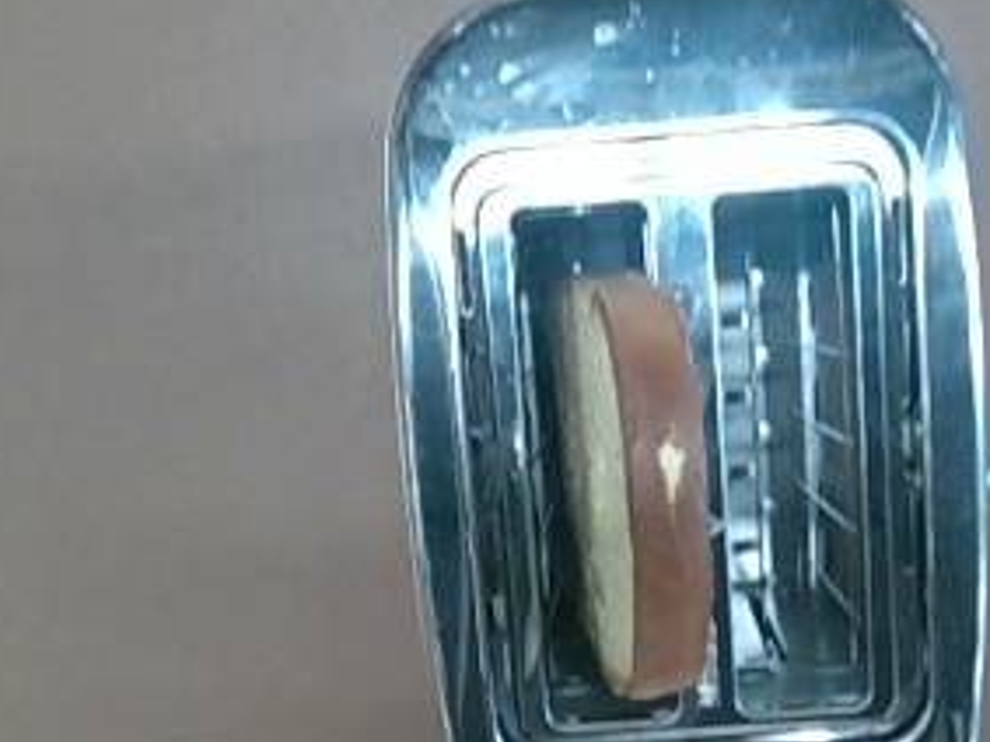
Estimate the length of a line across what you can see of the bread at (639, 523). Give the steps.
Real size ≈ 10.1 cm
Edges: (619, 274), (654, 693)
Size in pixels = √((654 − 619)² + (693 − 274)²) = 420 px
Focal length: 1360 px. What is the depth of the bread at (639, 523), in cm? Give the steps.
Distance = focal length × real size ÷ size in pixels = 1360 × 10.1 ÷ 420 = 32.7 cm
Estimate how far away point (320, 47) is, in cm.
51.4
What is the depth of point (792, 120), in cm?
34.3
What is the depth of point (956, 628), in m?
0.369
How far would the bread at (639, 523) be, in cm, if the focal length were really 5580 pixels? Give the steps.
Distance = focal length × real size ÷ size in pixels = 5580 × 10.1 ÷ 420 = 134.2 cm
